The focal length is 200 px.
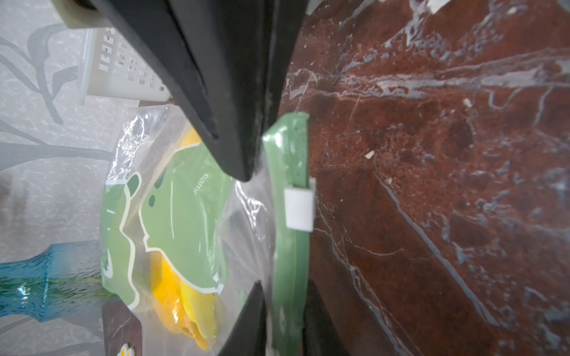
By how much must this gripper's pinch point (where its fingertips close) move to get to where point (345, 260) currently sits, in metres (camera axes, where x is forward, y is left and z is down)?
(0.022, -0.036, -0.004)

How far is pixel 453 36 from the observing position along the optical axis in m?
0.093

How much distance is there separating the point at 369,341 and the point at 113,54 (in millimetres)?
366

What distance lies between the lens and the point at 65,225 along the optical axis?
52.7cm

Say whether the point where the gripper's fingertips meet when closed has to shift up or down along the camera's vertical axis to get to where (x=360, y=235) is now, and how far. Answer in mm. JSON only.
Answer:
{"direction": "up", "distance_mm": 19}

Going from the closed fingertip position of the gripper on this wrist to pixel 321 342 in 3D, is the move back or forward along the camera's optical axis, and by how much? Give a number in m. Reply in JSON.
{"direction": "back", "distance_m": 0.034}

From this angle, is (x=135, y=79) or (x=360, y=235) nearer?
(x=360, y=235)

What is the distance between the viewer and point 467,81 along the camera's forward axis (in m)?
0.089

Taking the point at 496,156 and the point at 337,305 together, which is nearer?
the point at 496,156

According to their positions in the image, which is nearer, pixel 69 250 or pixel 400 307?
pixel 400 307

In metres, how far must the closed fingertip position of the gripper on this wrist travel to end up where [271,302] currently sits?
0.021

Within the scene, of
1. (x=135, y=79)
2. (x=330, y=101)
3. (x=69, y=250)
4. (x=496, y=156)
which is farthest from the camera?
(x=69, y=250)

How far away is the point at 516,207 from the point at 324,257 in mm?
88

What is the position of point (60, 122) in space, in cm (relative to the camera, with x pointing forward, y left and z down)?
(44.6, 50.1, -11.3)

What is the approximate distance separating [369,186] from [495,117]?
56 millimetres

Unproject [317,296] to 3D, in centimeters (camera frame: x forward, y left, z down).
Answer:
(8.2, -1.4, 4.6)

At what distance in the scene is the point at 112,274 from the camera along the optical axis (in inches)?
7.19

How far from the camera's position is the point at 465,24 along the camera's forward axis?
9.1 cm

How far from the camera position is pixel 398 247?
0.100m

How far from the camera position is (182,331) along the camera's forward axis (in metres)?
0.162

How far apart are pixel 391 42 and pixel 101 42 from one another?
30.4 cm

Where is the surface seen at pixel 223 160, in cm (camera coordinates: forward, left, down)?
(6.6, 2.0, -0.5)

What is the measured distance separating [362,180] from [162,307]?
0.620ft

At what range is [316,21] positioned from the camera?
149 millimetres

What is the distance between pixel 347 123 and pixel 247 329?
0.362ft

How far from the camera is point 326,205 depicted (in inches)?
5.06

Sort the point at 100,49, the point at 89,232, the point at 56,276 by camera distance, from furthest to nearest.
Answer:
the point at 89,232, the point at 56,276, the point at 100,49
